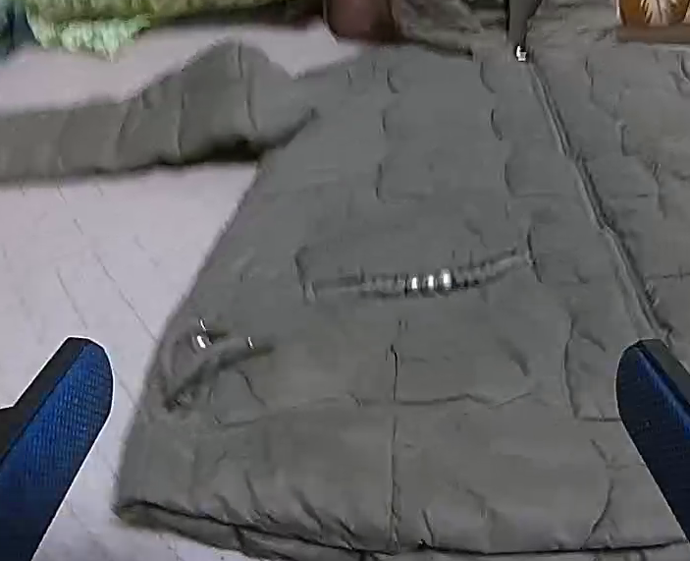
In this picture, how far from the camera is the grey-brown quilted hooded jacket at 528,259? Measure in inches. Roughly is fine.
14 inches
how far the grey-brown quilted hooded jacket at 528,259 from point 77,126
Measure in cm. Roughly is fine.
47 centimetres
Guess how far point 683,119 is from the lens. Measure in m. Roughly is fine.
0.48 metres
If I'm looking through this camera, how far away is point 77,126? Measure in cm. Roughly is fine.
57 centimetres
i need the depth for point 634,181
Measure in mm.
412 millimetres
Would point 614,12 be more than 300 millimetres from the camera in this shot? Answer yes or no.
yes
